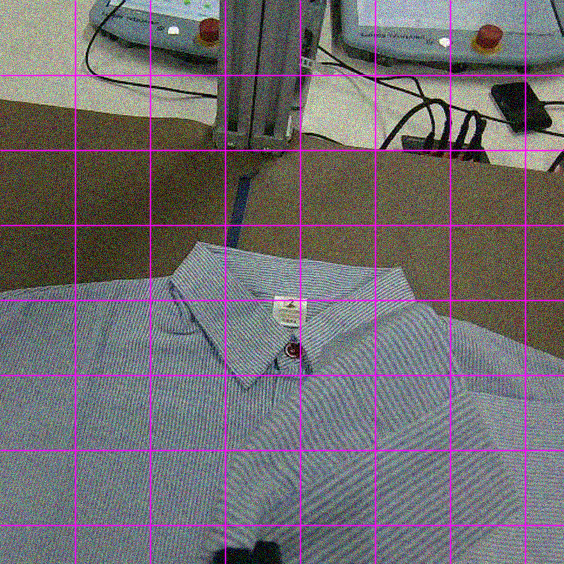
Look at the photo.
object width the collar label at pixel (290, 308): 26 mm
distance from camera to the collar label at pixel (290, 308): 425 mm
